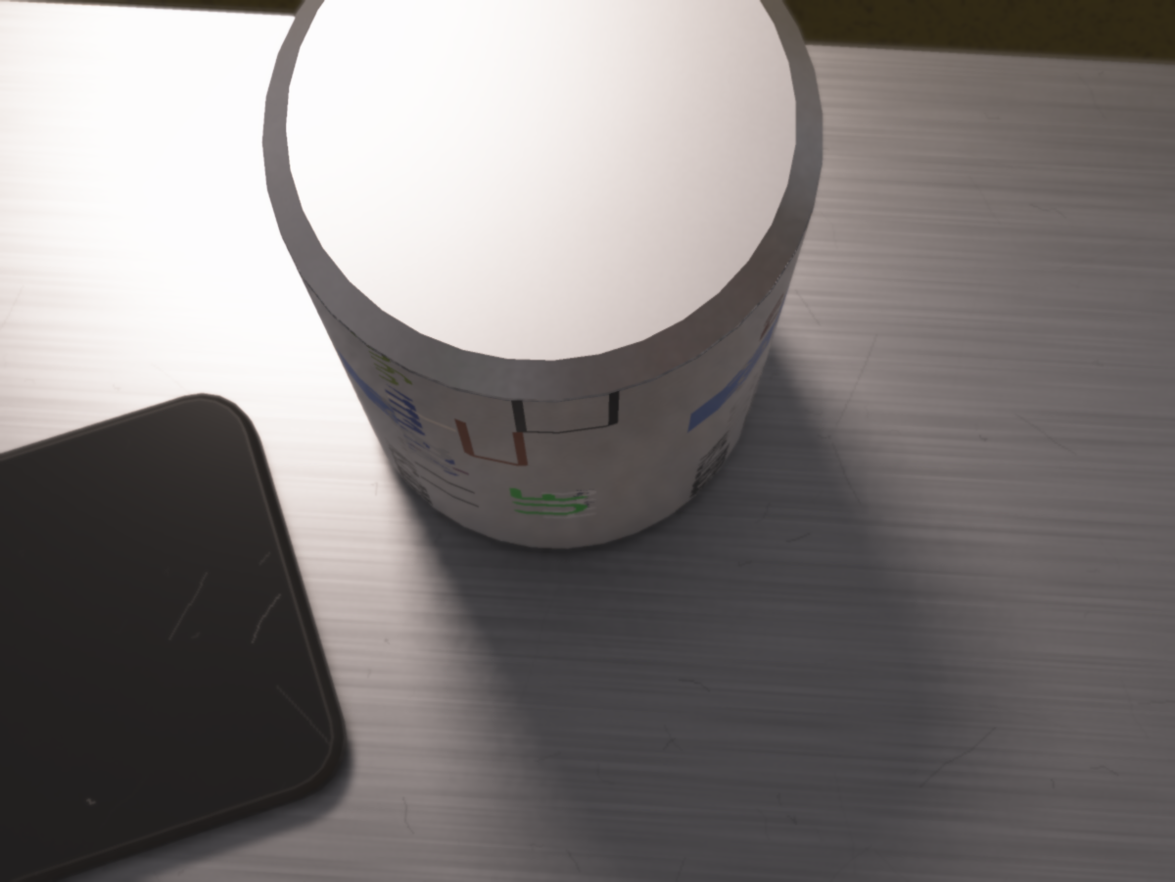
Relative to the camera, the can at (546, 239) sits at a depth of 9 in.
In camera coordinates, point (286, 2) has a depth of 34 in.
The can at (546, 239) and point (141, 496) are 5 in apart.
